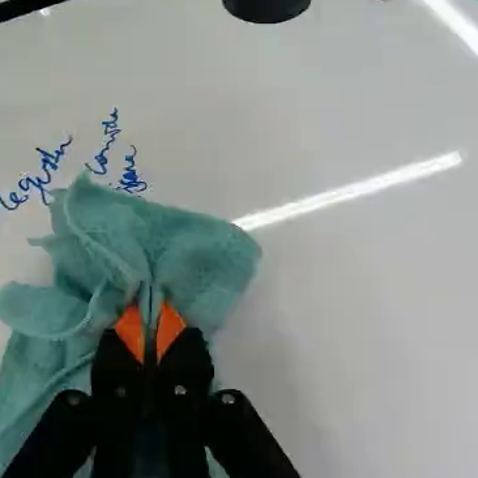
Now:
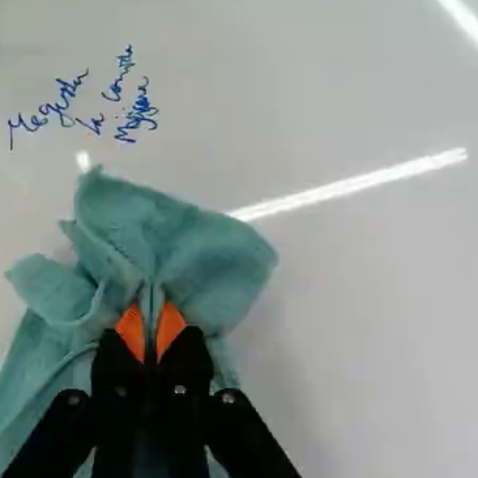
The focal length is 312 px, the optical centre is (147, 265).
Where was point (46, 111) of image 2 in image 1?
[26, 187]
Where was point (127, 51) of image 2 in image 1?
[112, 116]
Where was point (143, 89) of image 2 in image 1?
[130, 160]
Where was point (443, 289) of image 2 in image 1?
[470, 402]
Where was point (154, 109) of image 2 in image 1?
[143, 183]
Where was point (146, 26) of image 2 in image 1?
[133, 85]
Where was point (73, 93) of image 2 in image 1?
[56, 165]
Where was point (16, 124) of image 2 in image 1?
out of view
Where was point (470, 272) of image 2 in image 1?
out of view
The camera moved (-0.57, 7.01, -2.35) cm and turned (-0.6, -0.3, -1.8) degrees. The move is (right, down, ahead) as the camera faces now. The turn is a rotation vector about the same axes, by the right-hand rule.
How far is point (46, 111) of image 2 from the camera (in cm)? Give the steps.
Same point in image 1: (26, 187)
Lens distortion: small
Corrected for the turn = (26, 187) rotated by (0.6, 0.3, 1.8) degrees = (30, 180)
Shift in y = 180 − 111 = 69 px
Pixels from centre = 180 − 265 = -85 px
Depth = (focal length × move down − pixels from centre × move ahead) / shift = (312 × 7.01 − (-85) × (-2.35)) / 69 = (2187.12 − 199.75) / 69 = 1987.37 / 69 = 28.8 cm
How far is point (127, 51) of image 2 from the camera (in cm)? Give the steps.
Same point in image 1: (112, 116)
Lens distortion: small
Corrected for the turn = (112, 116) rotated by (0.6, 0.3, 1.8) degrees = (118, 111)
Shift in y = 111 − 51 = 60 px
Pixels from centre = 111 − 265 = -154 px
Depth = (focal length × move down − pixels from centre × move ahead) / shift = (312 × 7.01 − (-154) × (-2.35)) / 60 = (2187.12 − 361.9) / 60 = 1825.22 / 60 = 30.4 cm
